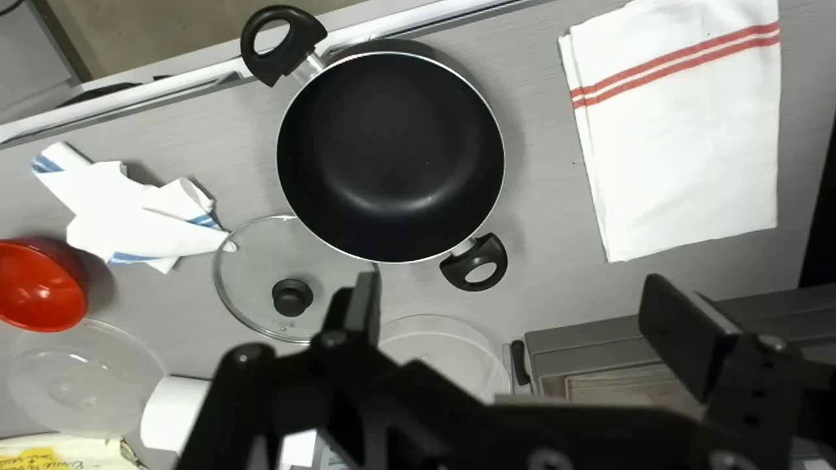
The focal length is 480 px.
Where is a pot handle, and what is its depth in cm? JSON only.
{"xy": [488, 252], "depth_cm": 56.3}
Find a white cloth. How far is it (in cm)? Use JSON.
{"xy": [671, 61], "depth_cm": 53.8}
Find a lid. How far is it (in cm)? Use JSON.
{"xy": [283, 273], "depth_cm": 71.5}
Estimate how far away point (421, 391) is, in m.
0.091
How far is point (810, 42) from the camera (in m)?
0.525
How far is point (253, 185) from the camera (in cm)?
63.9
